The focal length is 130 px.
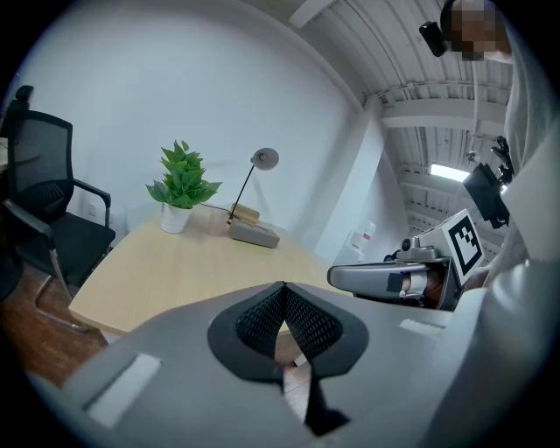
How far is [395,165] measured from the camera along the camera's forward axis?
192.9cm

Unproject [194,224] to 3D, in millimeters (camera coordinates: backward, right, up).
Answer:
(-488, -356, -10)

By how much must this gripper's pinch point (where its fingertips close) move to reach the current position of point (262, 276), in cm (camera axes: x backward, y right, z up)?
(-28.0, -6.7, -11.8)

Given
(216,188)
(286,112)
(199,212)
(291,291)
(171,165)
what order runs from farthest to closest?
(286,112), (199,212), (216,188), (171,165), (291,291)

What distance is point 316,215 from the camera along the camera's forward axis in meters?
1.386

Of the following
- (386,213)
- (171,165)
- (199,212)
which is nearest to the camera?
(171,165)

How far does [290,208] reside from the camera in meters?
1.272

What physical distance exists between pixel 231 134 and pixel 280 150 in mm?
415

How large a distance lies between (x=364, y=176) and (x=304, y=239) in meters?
0.989

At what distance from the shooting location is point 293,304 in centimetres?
8.8

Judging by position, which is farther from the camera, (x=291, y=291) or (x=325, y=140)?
(x=325, y=140)

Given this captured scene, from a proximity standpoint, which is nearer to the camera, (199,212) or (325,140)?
(199,212)

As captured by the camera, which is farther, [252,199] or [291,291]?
[252,199]

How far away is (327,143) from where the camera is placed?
3.983 feet

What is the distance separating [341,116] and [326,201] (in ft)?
3.281

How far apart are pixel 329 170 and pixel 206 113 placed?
1.233m

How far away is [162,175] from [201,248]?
2.463 feet

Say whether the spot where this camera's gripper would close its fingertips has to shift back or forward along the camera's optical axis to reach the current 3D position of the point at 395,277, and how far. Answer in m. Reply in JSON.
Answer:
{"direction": "back", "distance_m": 0.022}

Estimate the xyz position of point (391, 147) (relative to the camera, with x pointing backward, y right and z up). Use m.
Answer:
(-1.687, 1.888, 1.276)

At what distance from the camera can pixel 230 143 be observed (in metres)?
0.846

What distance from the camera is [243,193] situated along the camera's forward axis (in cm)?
102.3

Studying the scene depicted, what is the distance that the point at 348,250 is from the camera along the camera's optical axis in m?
1.650

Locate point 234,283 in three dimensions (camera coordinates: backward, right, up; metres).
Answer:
(-0.307, -0.117, -0.158)

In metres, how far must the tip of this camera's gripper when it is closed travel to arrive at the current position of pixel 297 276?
0.410

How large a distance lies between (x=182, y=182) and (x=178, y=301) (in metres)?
0.304

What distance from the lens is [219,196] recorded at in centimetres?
93.2

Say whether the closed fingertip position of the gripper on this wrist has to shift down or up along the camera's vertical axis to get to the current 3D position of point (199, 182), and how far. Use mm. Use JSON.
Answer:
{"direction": "up", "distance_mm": 177}
